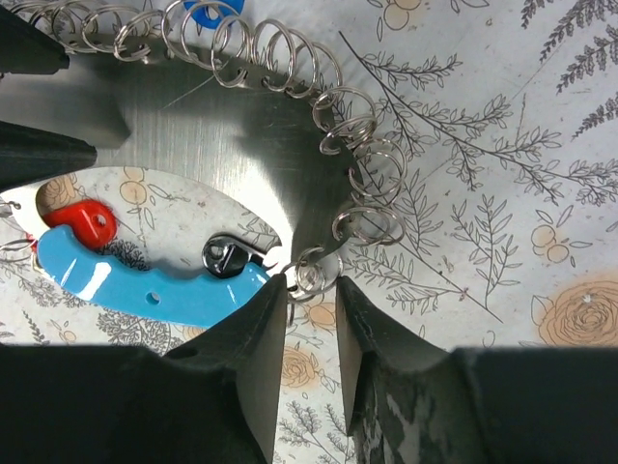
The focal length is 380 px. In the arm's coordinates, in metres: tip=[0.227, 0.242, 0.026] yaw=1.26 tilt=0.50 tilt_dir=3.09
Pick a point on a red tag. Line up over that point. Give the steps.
Red tag: at (91, 219)
Spot straight below the gripper: (316, 264)
Error right in the picture ~ -0.106 m
Error up in the picture ~ 0.015 m
Picture right, in the arm's axes = (cos(yaw), sin(yaw)) = (cos(1.26), sin(1.26)) = (0.306, 0.952)
Picture up, in the arm's axes = (-sin(yaw), cos(yaw)) = (-0.952, 0.306)
Move = error right * picture right + error up * picture up = -0.106 * (0.306, 0.952) + 0.015 * (-0.952, 0.306) = (-0.047, -0.096) m
Target = tip + move = (0.227, 0.242) + (-0.047, -0.096) = (0.180, 0.146) m
Distance to move = sqrt((-0.047)**2 + (-0.096)**2) = 0.107 m
Lined up already (within 0.02 m)? 0.107 >= 0.02, so no
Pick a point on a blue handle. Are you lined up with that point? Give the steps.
Blue handle: at (200, 302)
Spot straight below the gripper: (316, 264)
Error right in the picture ~ -0.052 m
Error up in the picture ~ -0.020 m
Picture right, in the arm's axes = (cos(yaw), sin(yaw)) = (cos(1.26), sin(1.26)) = (0.306, 0.952)
Picture up, in the arm's axes = (-sin(yaw), cos(yaw)) = (-0.952, 0.306)
Move = error right * picture right + error up * picture up = -0.052 * (0.306, 0.952) + (-0.020) * (-0.952, 0.306) = (0.003, -0.056) m
Target = tip + move = (0.227, 0.242) + (0.003, -0.056) = (0.230, 0.186) m
Distance to move = sqrt(0.003**2 + (-0.056)**2) = 0.056 m
Lined up (within 0.02 m)? 0.056 >= 0.02, so no
